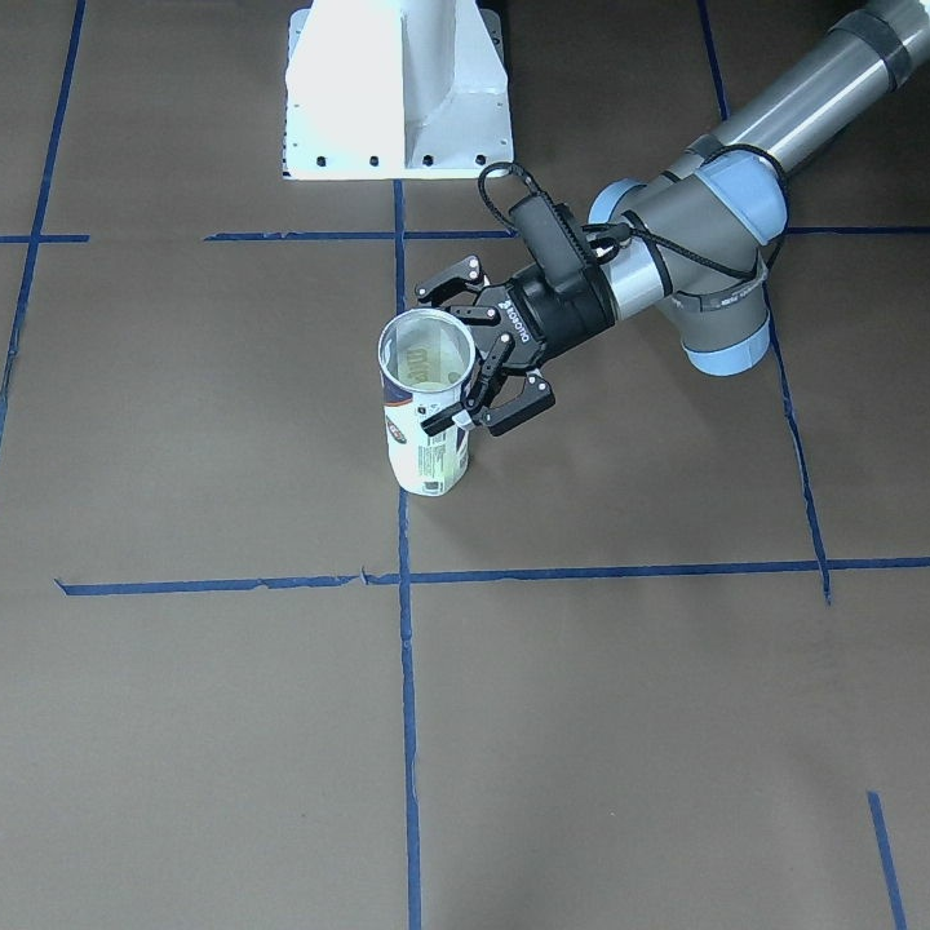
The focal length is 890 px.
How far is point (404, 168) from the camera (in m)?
1.014
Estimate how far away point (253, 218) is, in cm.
100.1
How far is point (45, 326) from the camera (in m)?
0.926
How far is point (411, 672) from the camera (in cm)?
80.1
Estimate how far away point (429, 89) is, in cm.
101.6
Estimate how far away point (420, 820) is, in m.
0.750
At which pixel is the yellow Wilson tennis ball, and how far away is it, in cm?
(419, 361), 76.5 cm
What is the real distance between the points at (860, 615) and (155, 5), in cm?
108.9
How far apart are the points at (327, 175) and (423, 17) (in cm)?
19.7
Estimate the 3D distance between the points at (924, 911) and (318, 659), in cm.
55.0
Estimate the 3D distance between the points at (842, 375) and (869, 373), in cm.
3.1
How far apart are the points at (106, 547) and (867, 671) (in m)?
0.714
